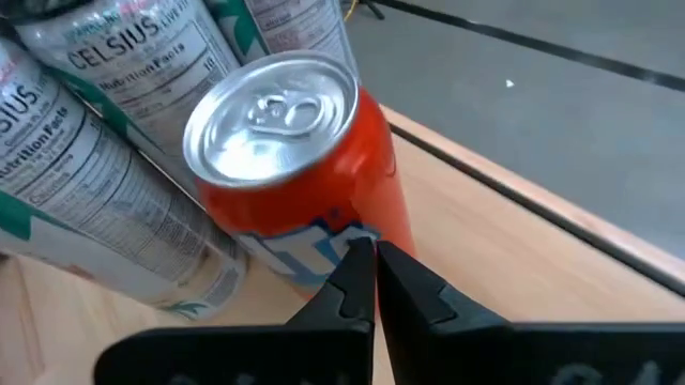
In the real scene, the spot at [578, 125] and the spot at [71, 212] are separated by 148 centimetres, point to point.
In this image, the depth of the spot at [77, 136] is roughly 11 centimetres.
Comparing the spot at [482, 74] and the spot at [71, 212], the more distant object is the spot at [482, 74].
